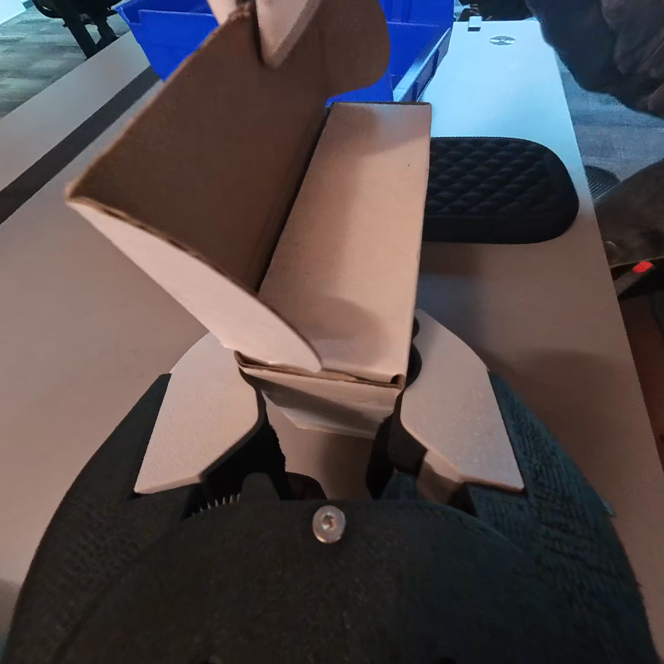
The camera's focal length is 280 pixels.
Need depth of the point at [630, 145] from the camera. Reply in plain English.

About 1.380 m.

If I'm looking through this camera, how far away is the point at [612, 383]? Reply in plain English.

Its depth is about 0.171 m.

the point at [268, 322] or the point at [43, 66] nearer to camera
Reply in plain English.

Going with the point at [268, 322].

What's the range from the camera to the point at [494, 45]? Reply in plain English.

The depth is 0.408 m.

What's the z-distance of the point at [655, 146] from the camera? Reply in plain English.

It's roughly 1.362 m from the lens.

